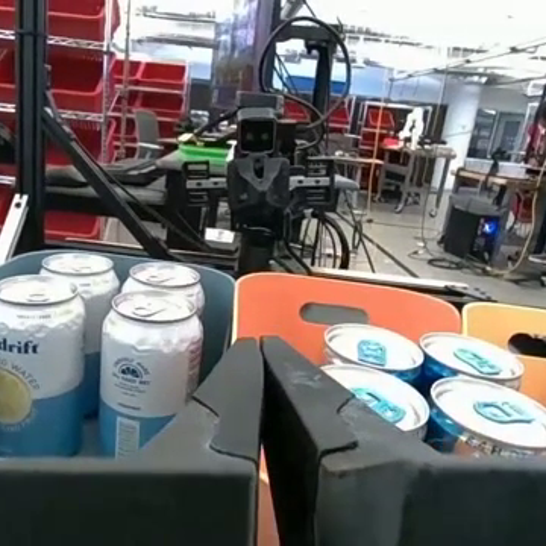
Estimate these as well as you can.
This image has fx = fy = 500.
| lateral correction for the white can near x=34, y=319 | left |
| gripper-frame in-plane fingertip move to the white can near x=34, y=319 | 119 mm left; 81 mm down |
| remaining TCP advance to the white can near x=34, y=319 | 188 mm |
